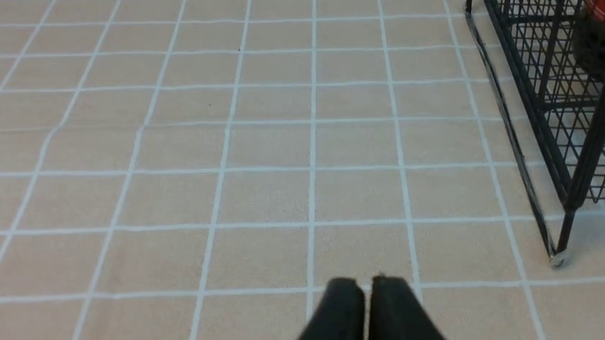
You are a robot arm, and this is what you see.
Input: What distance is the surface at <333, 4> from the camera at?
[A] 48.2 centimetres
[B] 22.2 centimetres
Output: [A]
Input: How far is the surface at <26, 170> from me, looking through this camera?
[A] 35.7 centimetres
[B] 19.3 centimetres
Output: [A]
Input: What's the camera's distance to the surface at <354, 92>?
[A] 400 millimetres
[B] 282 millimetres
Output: [A]
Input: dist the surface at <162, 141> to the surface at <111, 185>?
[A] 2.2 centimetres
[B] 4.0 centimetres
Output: [B]
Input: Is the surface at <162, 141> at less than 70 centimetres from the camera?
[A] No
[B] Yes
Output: [B]
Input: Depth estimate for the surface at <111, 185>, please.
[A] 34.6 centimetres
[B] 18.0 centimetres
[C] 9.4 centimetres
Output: [A]
